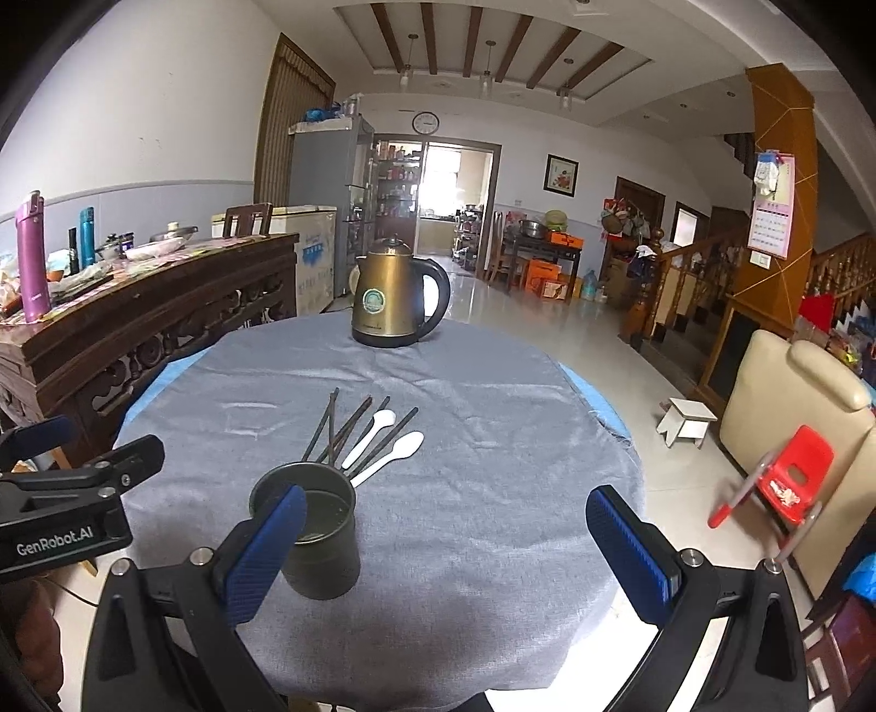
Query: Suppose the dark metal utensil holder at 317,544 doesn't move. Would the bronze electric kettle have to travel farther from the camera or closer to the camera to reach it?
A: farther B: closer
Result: B
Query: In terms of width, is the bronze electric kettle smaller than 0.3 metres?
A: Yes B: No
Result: A
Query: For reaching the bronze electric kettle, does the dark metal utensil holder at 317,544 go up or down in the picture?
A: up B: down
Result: A
